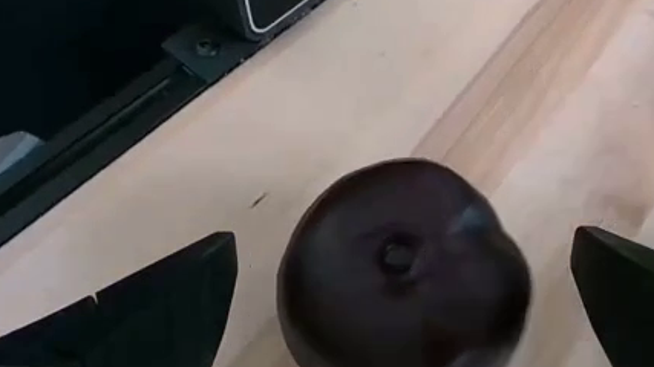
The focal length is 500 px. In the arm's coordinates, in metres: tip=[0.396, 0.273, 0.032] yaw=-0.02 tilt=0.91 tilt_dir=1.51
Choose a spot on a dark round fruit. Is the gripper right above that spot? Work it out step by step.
Dark round fruit: pixel (403, 289)
Spot straight below the gripper: (418, 256)
Gap right in the image ≈ -0.004 m
Gap up in the image ≈ -0.011 m
Image right, in the arm's axes = (cos(yaw), sin(yaw)) = (cos(-0.02), sin(-0.02)) = (1.000, -0.020)
Image up, in the arm's axes = (-sin(yaw), cos(yaw)) = (0.020, 1.000)
Move = gap right × image right + gap up × image up = -0.004 × (1.000, -0.020) + (-0.011) × (0.020, 1.000) = (-0.004, -0.011) m
New position = tip + move = (0.396, 0.273) + (-0.004, -0.011) = (0.392, 0.262) m
Distance to move = √((-0.004)² + (-0.011)²) = 0.012 m
Lined up (within 0.02 m)? 0.012 < 0.02, so yes
